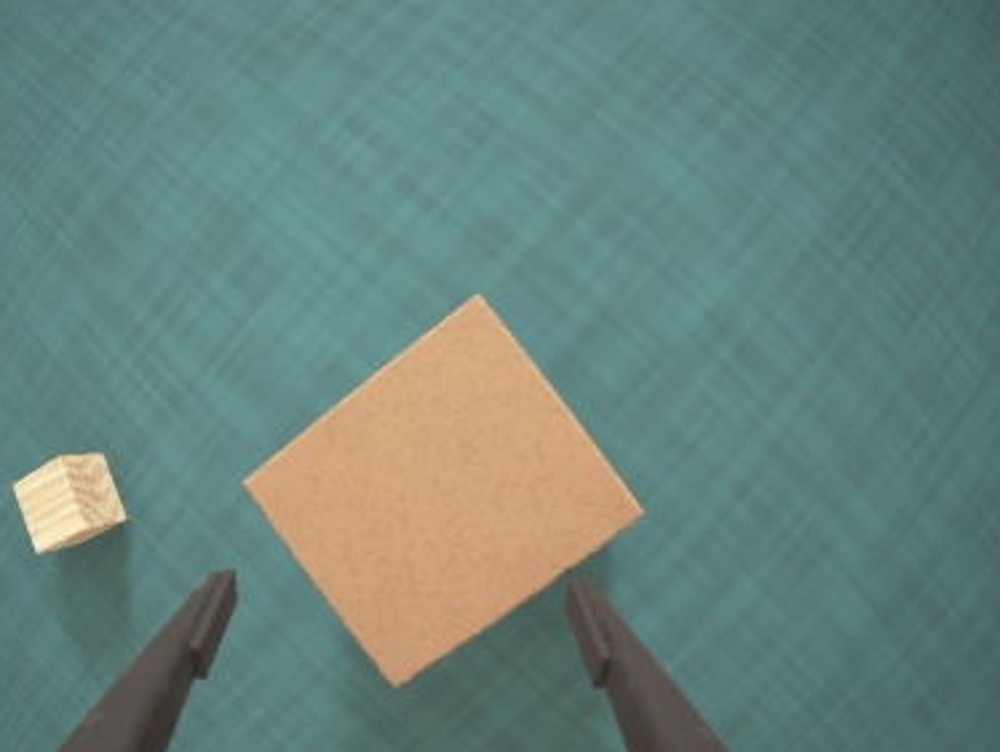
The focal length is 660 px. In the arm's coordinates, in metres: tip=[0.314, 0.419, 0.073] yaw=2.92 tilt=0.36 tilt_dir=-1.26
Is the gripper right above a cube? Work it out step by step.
Cube: at (68, 501)
Spot straight below the gripper: (408, 582)
Offset right in the image ≈ -0.131 m
Offset up in the image ≈ 0.004 m
Image right, in the arm's axes = (cos(yaw), sin(yaw)) = (cos(2.92), sin(2.92)) = (-0.976, 0.220)
Image up, in the arm's axes = (-sin(yaw), cos(yaw)) = (-0.220, -0.976)
Move = offset right · image right + offset up · image up = -0.131 · (-0.976, 0.220) + 0.004 · (-0.220, -0.976) = (0.127, -0.033) m
Target = tip + move = (0.314, 0.419) + (0.127, -0.033) = (0.441, 0.386) m
Distance to move = √(0.127² + (-0.033)²) = 0.131 m
Lined up (within 0.02 m)? 0.131 ≥ 0.02, so no
